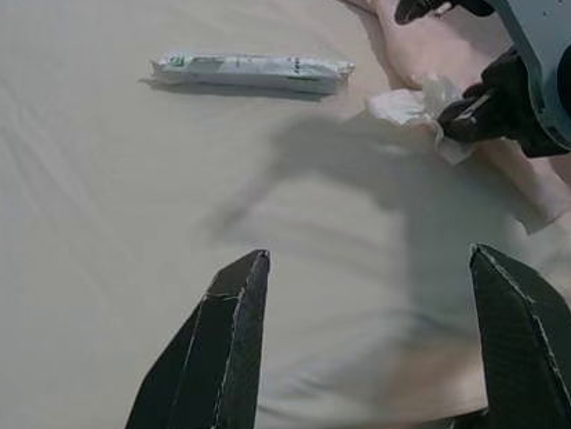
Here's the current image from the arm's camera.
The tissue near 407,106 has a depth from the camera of 15 inches.
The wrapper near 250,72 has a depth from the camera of 16 inches.
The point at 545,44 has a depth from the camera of 11 inches.
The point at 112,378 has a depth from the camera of 10 inches.
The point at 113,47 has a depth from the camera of 17 inches.
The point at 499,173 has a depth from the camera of 14 inches.
